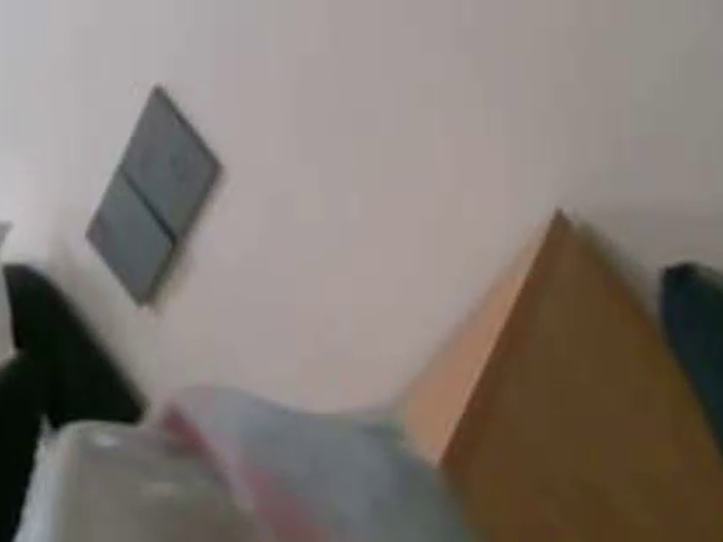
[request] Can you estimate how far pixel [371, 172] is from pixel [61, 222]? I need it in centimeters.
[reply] 38.6 cm
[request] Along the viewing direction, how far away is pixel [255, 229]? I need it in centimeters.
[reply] 81.1 cm
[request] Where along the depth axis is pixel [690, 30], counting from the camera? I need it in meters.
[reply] 0.602 m
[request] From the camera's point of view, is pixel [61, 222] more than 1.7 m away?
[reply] no
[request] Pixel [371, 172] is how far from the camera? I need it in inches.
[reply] 29.2 in
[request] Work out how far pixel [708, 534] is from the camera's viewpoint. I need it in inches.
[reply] 22.2 in
